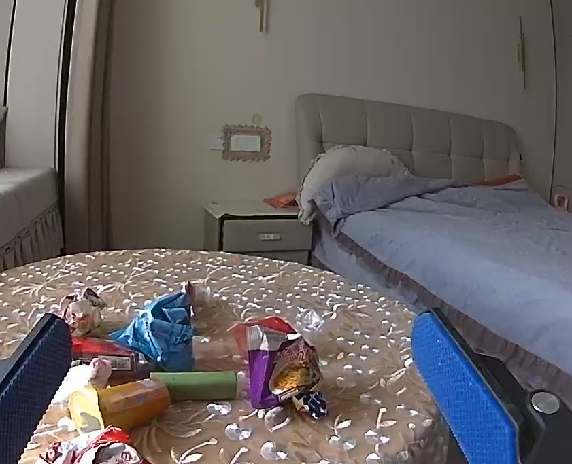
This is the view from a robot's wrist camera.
I want to know how far the green tube is from the camera. Answer in a sentence.
The camera is separated from the green tube by 0.40 m.
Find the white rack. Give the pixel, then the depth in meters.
There isn't a white rack in this view.
Along the viewing direction, how far away is the spot at 256,213? Answer in a sentence.
The spot at 256,213 sits 2.02 m from the camera.
Where in the image do you see the purple wrapper, and how far from the camera (in meters)?
277,365, 0.38 m
Locate a yellow bottle and estimate the distance from the camera (meters).
120,402, 0.32 m
what is distance of the blue crumpled bag to the camera
Answer in a sentence.
The estimated depth of the blue crumpled bag from the camera is 0.42 m.
